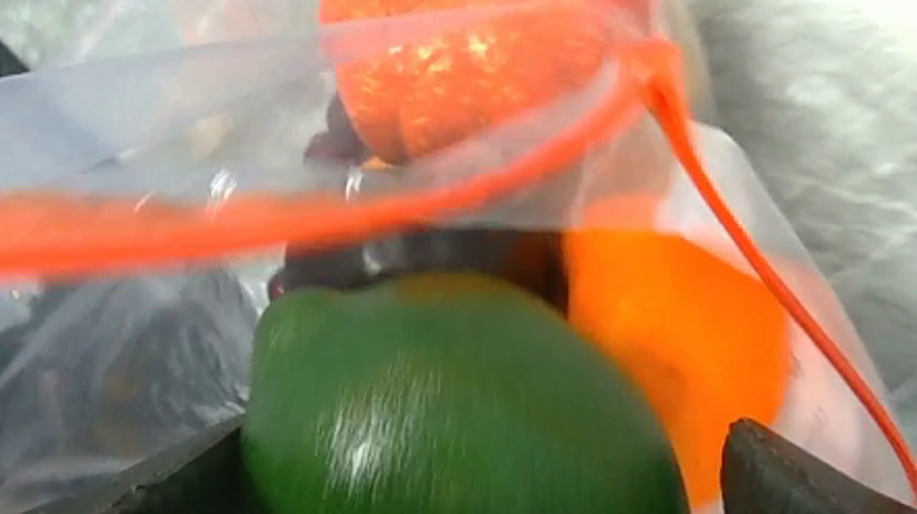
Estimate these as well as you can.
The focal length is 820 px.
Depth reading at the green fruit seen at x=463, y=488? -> 115 millimetres
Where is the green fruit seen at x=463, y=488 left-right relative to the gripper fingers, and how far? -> left by 2 millimetres
